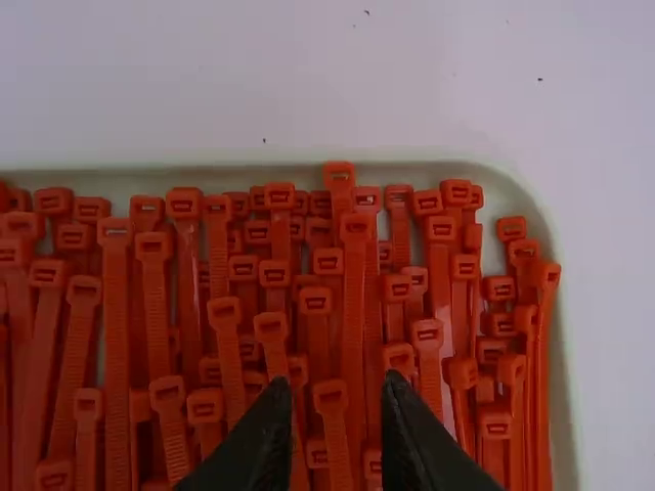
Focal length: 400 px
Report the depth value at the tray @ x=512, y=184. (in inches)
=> 5
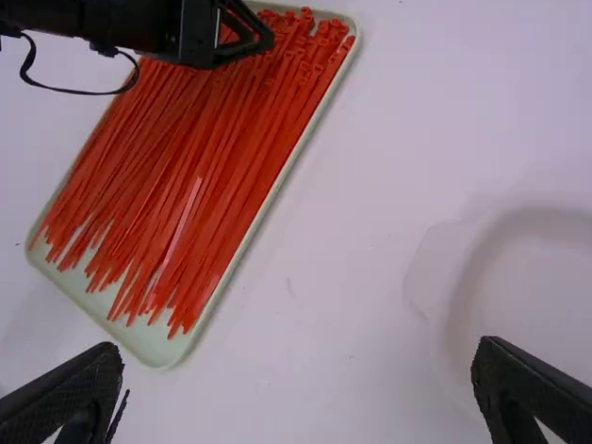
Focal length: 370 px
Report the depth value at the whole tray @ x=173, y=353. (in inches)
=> 12
